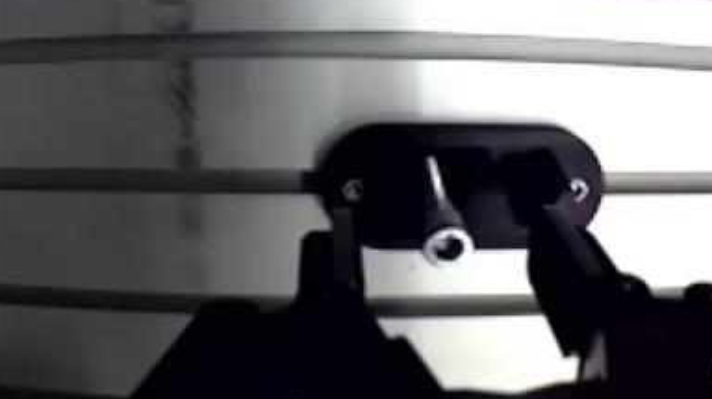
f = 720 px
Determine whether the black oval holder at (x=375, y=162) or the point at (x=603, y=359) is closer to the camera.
Pretty sure it's the point at (x=603, y=359).
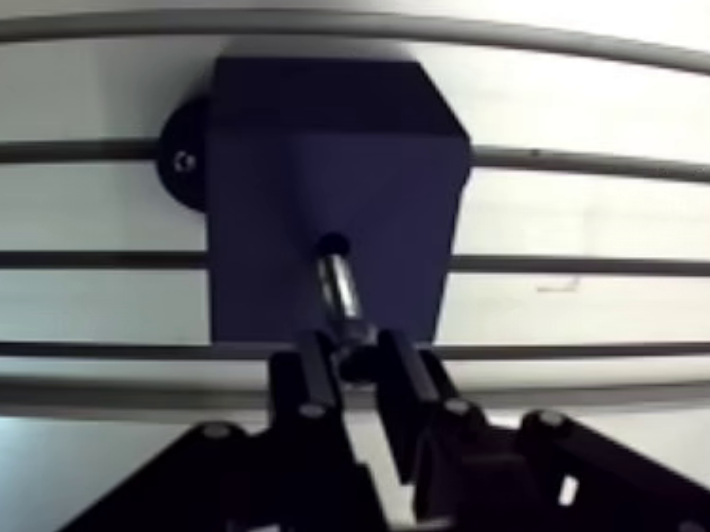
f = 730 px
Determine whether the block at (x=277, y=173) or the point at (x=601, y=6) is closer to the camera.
Pretty sure it's the block at (x=277, y=173).
